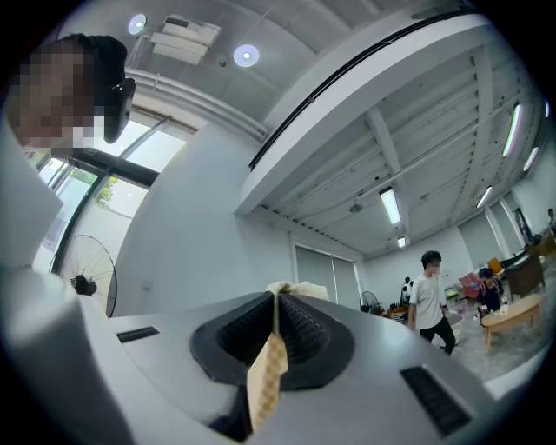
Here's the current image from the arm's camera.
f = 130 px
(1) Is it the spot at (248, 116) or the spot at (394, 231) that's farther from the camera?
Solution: the spot at (394, 231)
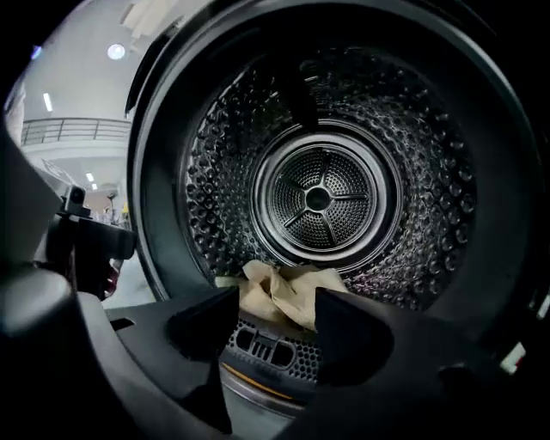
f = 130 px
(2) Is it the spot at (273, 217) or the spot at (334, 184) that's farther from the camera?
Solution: the spot at (273, 217)
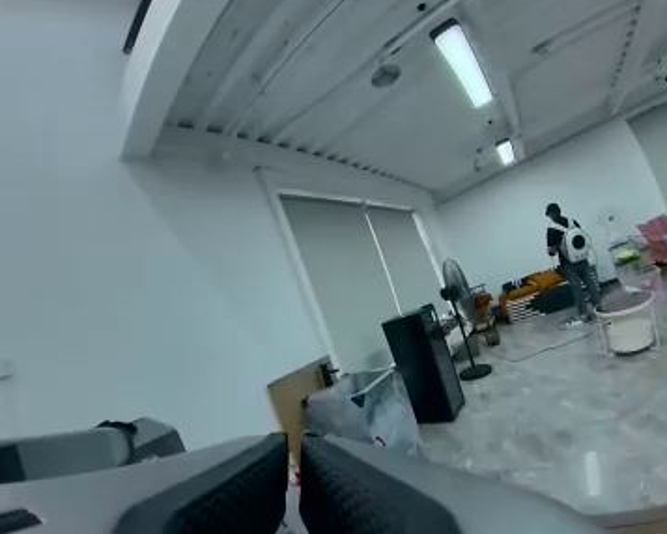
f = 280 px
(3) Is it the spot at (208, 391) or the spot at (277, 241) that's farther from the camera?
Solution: the spot at (277, 241)
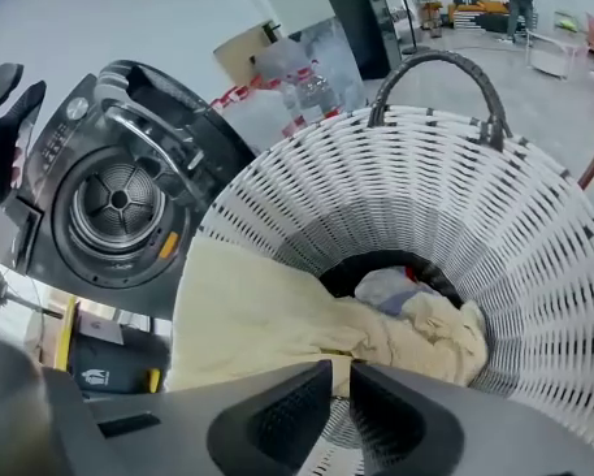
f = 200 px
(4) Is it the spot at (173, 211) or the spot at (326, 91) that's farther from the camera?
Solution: the spot at (326, 91)
